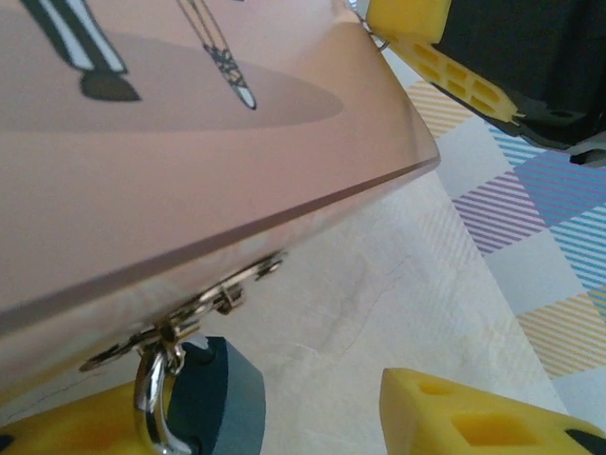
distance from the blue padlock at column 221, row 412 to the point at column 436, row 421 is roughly 1.5 in
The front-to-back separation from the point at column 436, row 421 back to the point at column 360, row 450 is 4.2 in.
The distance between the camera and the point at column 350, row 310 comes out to 8.7 in.
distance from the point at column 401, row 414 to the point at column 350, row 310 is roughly 5.6 in
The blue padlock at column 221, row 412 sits 2.9 in from the camera.
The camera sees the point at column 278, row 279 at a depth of 7.3 in.
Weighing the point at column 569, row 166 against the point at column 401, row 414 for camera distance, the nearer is the point at column 401, row 414.
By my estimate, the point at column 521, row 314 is 22.0 in from the camera.
